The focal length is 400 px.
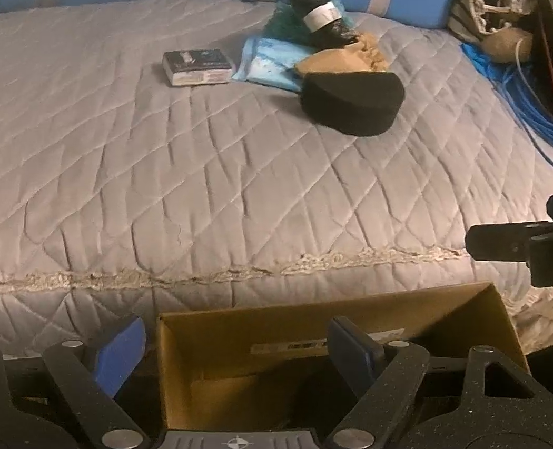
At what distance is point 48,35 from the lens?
0.450m

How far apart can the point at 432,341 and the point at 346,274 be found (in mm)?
105

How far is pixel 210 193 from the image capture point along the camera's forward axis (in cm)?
31.1

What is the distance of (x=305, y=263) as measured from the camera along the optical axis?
30.1 cm

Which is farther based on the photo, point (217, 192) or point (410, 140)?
point (410, 140)

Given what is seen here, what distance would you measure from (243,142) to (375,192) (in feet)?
0.426

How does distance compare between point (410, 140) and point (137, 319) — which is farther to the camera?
point (410, 140)

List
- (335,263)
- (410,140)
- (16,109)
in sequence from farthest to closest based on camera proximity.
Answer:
1. (410,140)
2. (16,109)
3. (335,263)

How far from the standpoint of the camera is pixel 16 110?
33.3 centimetres

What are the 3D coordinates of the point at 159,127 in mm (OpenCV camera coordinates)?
(-109, -92, 349)

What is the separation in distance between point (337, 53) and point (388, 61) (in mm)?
162

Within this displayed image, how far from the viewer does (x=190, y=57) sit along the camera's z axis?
0.402 meters

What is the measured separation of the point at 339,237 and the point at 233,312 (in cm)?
12.6

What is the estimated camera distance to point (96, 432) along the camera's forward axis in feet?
0.182

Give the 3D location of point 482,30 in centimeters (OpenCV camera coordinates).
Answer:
(41.8, -38.0, 62.9)

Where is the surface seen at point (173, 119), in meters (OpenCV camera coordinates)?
(-0.098, -0.103, 0.361)

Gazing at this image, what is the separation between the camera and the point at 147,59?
1.393ft

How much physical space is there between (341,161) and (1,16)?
0.617 meters

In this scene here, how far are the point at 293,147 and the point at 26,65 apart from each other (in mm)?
354

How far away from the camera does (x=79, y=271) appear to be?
0.258 meters

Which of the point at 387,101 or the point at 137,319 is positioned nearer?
the point at 137,319

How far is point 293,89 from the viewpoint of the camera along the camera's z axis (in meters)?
0.429

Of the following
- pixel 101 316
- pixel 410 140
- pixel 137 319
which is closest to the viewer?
pixel 137 319
